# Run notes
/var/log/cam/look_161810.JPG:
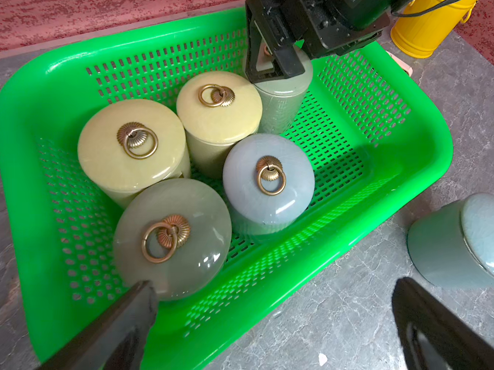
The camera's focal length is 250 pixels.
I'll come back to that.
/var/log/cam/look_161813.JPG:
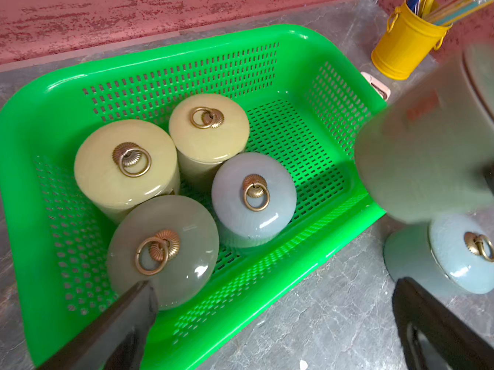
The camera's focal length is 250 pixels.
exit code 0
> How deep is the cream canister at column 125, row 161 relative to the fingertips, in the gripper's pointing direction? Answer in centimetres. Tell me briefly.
Approximately 12.0 cm.
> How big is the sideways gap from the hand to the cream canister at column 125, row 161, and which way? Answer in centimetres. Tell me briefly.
From here, 12.4 cm left.
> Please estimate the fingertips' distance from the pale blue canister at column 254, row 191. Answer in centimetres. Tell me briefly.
I estimate 13.0 cm.
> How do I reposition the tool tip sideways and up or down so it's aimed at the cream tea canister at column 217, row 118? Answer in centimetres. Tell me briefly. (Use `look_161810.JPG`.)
I'd say 5.2 cm left and 0.9 cm up.
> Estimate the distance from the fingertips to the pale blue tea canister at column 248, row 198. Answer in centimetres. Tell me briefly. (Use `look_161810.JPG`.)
Close to 10.9 cm.
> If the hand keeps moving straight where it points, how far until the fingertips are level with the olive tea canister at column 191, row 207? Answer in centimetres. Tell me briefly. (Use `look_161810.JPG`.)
About 8.5 cm.
